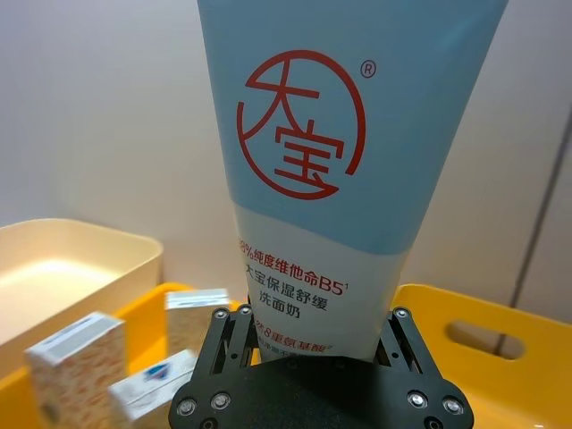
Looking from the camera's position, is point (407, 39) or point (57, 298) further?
point (57, 298)

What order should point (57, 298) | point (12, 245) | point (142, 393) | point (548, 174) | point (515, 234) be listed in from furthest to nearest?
point (12, 245) → point (57, 298) → point (515, 234) → point (548, 174) → point (142, 393)

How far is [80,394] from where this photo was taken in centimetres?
26.6

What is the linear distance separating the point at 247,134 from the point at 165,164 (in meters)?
0.444

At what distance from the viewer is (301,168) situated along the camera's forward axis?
0.282ft

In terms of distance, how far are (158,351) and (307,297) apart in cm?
36.8

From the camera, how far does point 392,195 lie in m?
0.085

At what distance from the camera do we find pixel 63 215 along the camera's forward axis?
0.601 m

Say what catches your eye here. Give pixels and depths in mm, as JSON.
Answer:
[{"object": "squeeze tube", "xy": [304, 135], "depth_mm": 81}]

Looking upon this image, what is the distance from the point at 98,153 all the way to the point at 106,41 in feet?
0.528

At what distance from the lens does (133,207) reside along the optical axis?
21.21 inches

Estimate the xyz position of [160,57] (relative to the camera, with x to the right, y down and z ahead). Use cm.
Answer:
(-16.7, -20.7, 46.0)

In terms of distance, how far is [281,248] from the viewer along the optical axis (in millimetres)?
103

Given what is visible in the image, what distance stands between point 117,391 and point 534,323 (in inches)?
15.50

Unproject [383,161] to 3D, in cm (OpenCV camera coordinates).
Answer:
(2.2, -1.2, 8.0)

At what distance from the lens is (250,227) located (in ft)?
0.344

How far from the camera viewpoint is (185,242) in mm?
519

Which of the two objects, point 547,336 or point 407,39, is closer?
point 407,39
